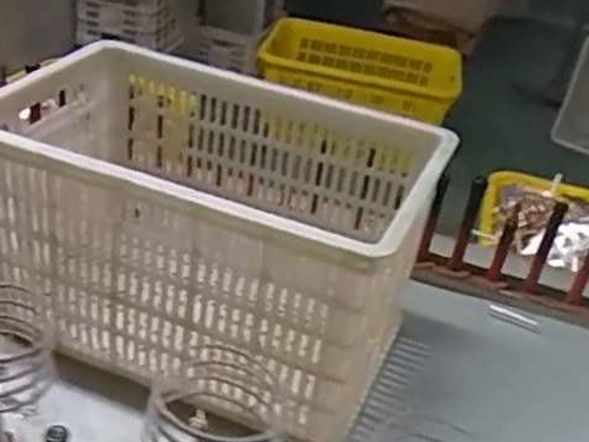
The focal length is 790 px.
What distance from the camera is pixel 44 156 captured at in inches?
29.14

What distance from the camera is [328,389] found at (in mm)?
776

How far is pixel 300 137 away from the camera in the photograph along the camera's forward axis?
96.7cm

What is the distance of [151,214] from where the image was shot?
75.8cm

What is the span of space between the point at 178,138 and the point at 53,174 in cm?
29.0

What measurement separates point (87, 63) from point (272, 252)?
39.9 cm

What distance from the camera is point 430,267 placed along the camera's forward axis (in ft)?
3.568

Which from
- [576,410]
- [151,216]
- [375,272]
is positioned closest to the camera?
[375,272]

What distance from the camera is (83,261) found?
82.7 centimetres

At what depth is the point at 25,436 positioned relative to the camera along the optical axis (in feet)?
2.534

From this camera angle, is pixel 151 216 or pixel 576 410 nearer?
pixel 151 216

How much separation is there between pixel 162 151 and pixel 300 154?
0.193m

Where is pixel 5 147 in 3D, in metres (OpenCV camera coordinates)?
(-0.276, -0.069, 0.754)

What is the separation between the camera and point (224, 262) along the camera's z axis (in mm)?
739

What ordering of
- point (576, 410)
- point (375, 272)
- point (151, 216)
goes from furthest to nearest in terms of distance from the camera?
point (576, 410) → point (151, 216) → point (375, 272)

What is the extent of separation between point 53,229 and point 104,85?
0.267m

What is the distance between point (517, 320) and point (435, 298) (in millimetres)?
109

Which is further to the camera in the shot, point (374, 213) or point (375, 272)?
point (374, 213)

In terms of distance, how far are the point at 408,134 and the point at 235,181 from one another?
239 mm

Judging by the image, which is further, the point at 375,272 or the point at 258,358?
the point at 258,358

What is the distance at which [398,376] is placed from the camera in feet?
3.075

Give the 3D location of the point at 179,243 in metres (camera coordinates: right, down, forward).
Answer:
(-0.112, 0.022, 0.762)

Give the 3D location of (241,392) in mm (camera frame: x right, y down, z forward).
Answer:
(-56, 183, 829)
